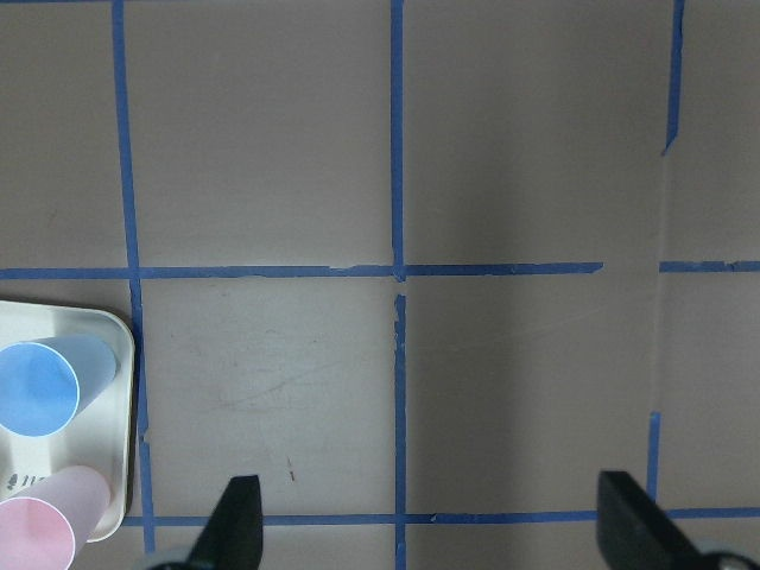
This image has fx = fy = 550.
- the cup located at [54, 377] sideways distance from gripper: Left 305 mm
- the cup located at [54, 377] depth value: 486 mm
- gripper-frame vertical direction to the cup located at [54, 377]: Down
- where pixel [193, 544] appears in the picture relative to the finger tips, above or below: Below
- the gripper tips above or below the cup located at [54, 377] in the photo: Below
